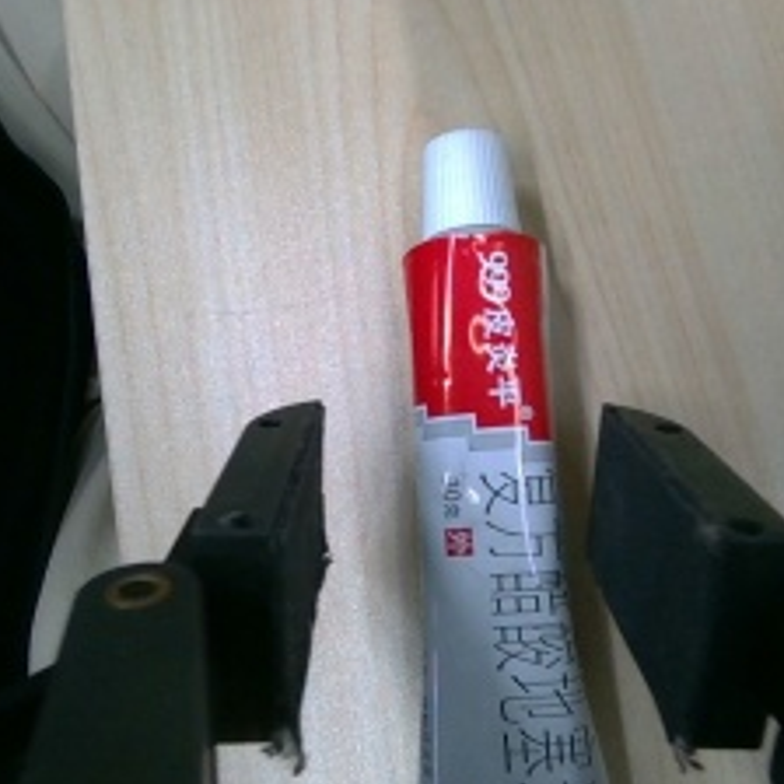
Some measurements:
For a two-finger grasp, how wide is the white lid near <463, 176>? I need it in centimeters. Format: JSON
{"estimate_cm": 1.3}
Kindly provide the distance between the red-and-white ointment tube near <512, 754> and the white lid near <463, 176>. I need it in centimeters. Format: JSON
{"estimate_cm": 8.1}
